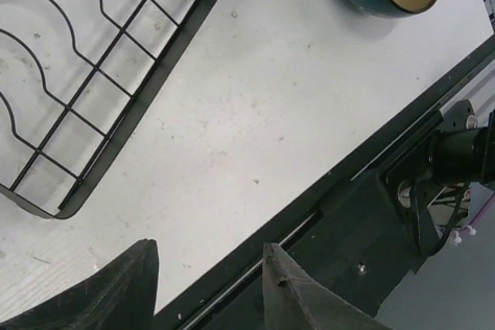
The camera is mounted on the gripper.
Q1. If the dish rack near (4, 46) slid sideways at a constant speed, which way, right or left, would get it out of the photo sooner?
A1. Left.

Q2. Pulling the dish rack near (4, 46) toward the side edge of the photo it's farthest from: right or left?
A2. Right.

